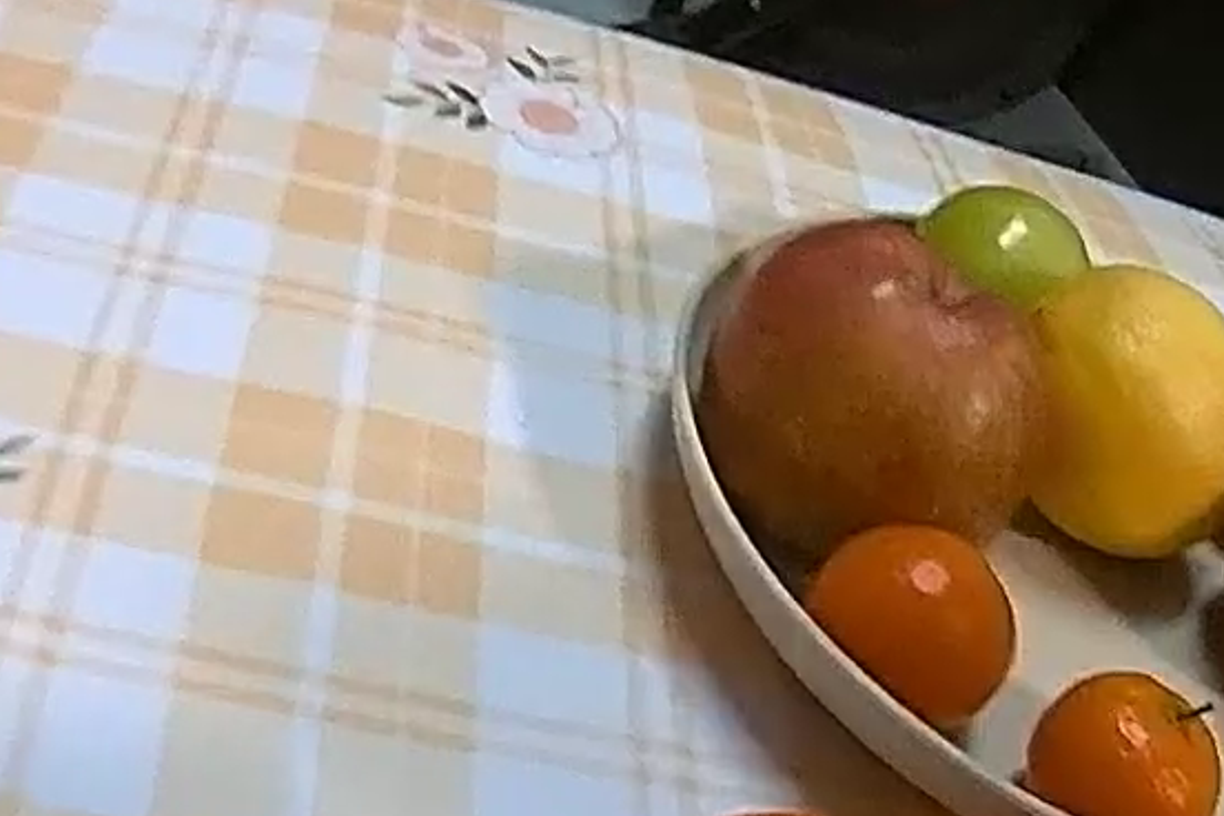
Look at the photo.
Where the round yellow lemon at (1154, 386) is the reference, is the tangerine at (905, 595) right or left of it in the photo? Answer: Left.
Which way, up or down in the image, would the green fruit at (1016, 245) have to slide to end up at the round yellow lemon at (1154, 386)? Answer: Down.
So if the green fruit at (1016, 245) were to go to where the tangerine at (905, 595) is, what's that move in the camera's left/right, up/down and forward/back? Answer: Left 1.6 inches, down 2.9 inches, back 3.5 inches.
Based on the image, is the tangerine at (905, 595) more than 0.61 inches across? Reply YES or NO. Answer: YES.
